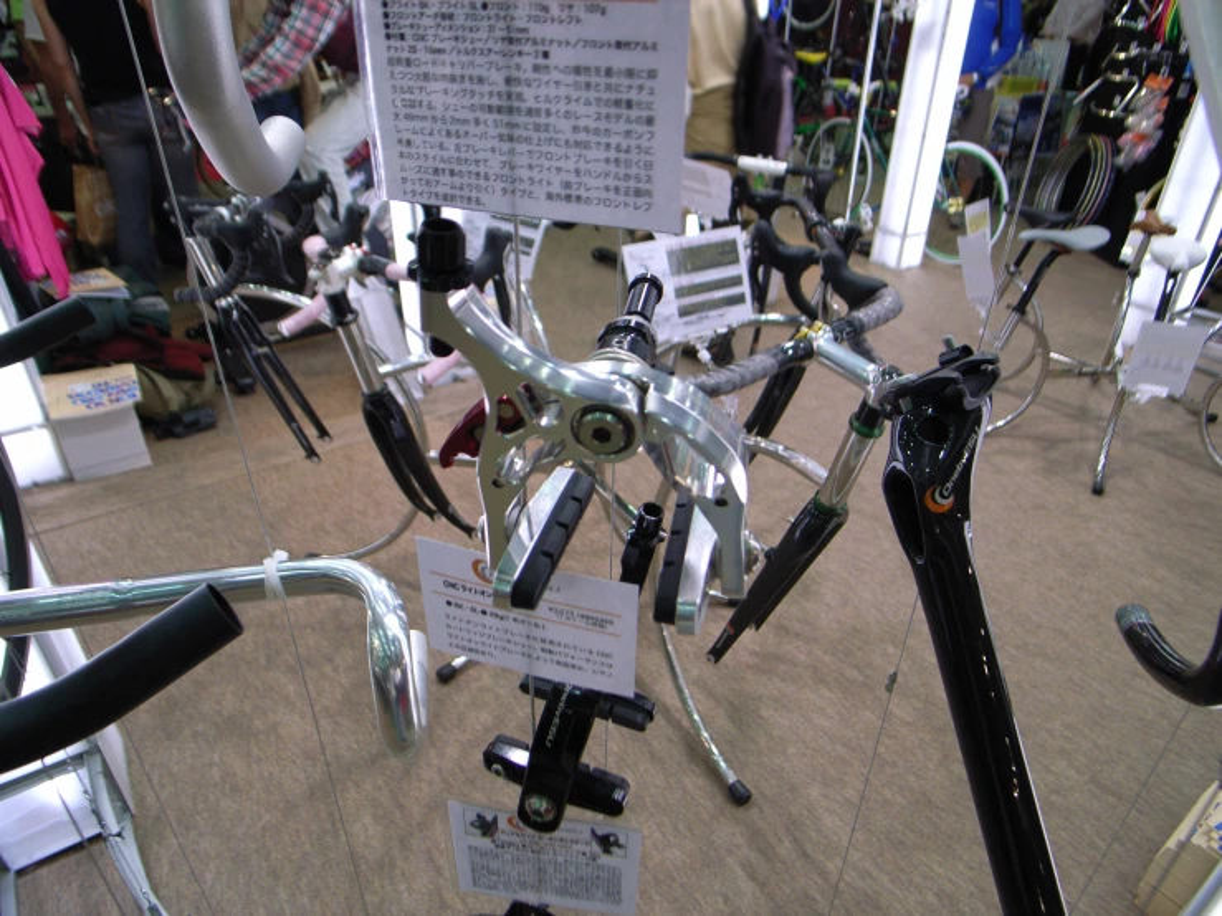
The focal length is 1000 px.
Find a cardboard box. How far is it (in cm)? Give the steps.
Pixel: (98, 420)
Edges: (80, 372), (116, 473)
Size in the image = √((116 - 80)² + (473 - 372)²) = 107 px
Physical size ≈ 28.0 cm
Distance = focal length × physical size / size in the image = 1000 × 28.0 / 107 = 261.7 cm
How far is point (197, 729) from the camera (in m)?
1.88
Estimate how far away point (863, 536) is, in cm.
252.2
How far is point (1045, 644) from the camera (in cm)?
215.5
